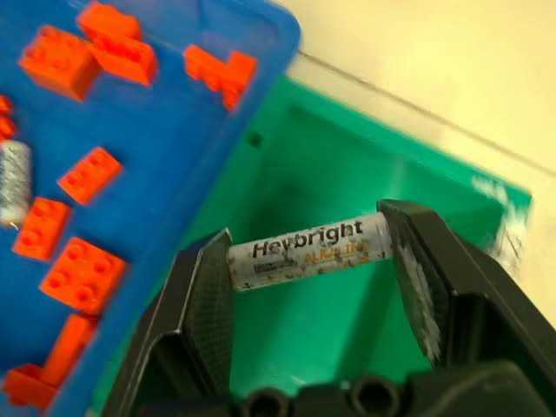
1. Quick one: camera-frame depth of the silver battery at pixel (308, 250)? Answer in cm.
9.7 cm
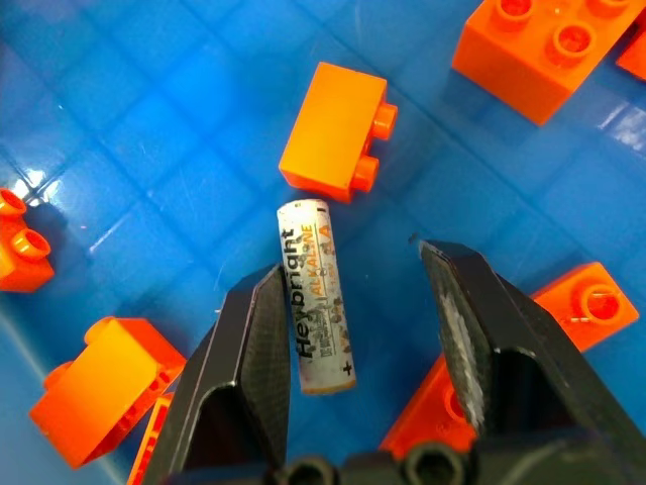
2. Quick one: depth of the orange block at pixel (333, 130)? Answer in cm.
10.3 cm
